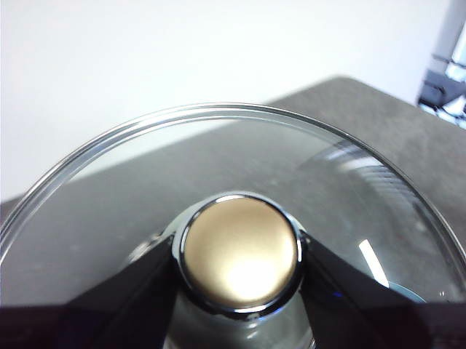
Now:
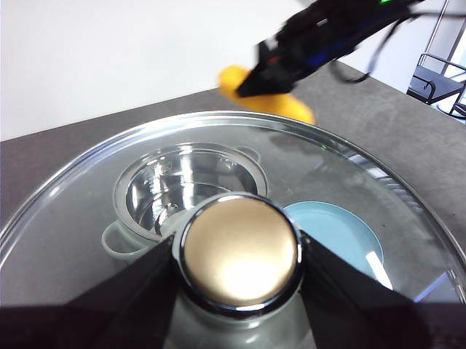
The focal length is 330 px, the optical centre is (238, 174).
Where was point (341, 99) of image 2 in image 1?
[362, 127]
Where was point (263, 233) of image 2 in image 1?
moved
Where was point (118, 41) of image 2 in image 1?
[105, 88]
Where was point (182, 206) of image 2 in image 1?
out of view
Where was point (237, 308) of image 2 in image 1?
moved
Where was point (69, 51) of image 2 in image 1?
[47, 106]
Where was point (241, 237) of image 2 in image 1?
moved
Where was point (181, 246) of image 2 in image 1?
moved
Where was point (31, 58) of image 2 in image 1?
[2, 120]
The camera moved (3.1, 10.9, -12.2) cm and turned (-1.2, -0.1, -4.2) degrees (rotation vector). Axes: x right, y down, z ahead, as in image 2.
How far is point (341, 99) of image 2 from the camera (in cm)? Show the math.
In image 1: (362, 127)
Lens distortion: small
With the camera's turn undone = (362, 127) rotated by (1.2, 0.1, 4.2) degrees = (366, 129)
Shift in y = 129 − 99 = 30 px
Pixels from centre = 129 − 174 = -45 px
Depth = (focal length × move down − pixels from centre × move ahead) / shift = (330 × 10.9 − (-45) × (-12.2)) / 30 = (3597 − 549) / 30 = 3048 / 30 = 101.6 cm
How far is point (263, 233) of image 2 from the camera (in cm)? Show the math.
In image 1: it moved, so can't triangulate
Depth ≈ 10.5 cm
